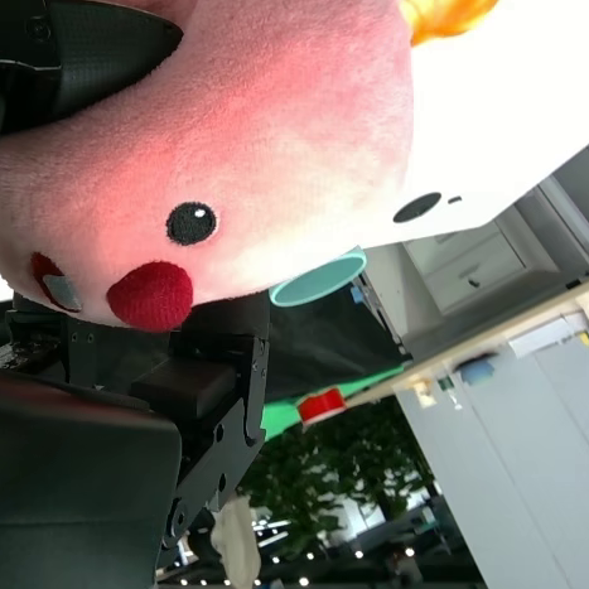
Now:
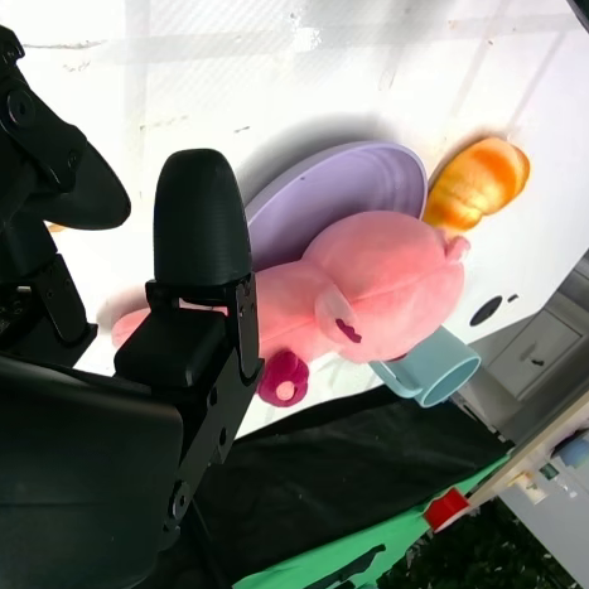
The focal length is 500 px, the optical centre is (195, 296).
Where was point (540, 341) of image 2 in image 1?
[484, 263]
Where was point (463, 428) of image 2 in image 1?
[366, 332]
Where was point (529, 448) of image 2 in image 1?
[435, 360]
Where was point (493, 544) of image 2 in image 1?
[381, 429]
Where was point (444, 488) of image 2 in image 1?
[324, 387]
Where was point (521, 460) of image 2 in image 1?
[424, 369]
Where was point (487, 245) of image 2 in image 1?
[435, 111]
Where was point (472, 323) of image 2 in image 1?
[396, 219]
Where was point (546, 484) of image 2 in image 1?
[439, 394]
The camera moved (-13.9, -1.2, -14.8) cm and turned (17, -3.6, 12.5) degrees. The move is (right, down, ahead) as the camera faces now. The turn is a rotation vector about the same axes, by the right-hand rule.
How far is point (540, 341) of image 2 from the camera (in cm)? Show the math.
In image 1: (484, 263)
Lens distortion: small
Corrected for the turn = (484, 263) rotated by (-17, 3.6, -12.5) degrees = (531, 345)
Parallax in x = 531 − 540 = -9 px, too small to triangulate
Estimated depth ≈ 190.1 cm
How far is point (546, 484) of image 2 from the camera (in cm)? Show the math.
In image 1: (439, 394)
Lens distortion: too large to triangulate
Estimated depth ≈ 220.8 cm
